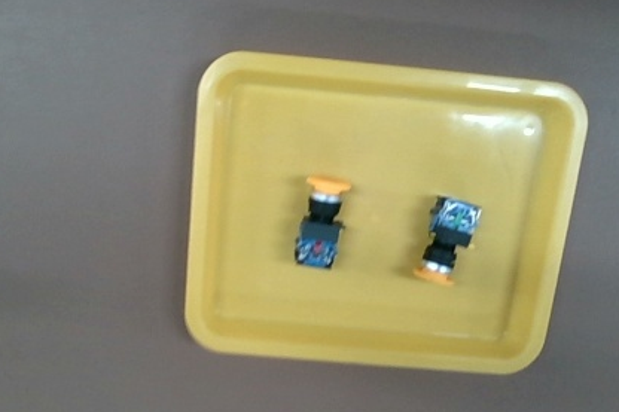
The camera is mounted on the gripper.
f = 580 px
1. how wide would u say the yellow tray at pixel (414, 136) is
335 mm
